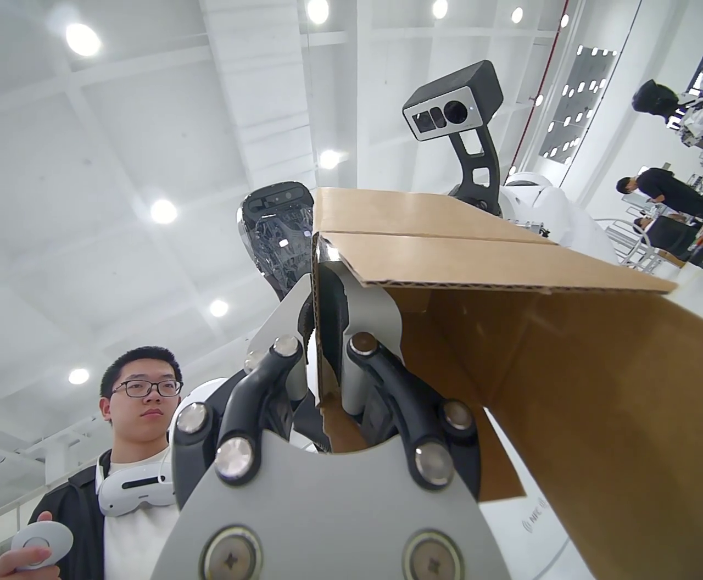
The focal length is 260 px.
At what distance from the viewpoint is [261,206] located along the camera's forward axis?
486 mm

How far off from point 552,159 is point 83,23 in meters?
9.352

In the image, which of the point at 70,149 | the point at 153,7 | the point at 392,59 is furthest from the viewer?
the point at 392,59

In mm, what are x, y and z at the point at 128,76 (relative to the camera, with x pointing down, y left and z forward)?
(-2721, 2677, 3163)

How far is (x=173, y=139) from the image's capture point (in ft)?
12.358

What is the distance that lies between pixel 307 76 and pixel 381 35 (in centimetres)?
134.9

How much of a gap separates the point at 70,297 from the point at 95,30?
415.1 centimetres

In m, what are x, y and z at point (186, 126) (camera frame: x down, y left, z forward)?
(-2.324, 2.194, 3.732)

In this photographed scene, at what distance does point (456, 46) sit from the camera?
449.2cm

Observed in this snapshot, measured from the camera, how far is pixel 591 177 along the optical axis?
5.648 m

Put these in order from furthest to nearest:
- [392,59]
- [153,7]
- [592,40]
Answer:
1. [592,40]
2. [392,59]
3. [153,7]

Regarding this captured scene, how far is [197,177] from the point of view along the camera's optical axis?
164.24 inches

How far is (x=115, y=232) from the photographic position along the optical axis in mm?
4212

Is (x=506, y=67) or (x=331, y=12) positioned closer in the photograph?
(x=331, y=12)

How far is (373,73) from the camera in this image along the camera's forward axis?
13.784 ft

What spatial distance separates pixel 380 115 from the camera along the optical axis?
4632mm

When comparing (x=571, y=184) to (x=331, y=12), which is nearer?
(x=331, y=12)

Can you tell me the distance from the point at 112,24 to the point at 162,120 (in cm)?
114.9

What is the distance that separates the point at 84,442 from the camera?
20.122ft

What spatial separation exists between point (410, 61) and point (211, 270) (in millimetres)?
5233

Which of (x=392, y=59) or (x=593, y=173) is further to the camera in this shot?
(x=593, y=173)

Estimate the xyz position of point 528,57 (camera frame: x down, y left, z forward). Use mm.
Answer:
(-5073, -4261, 5231)

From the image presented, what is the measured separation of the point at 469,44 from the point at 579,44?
301.7 centimetres
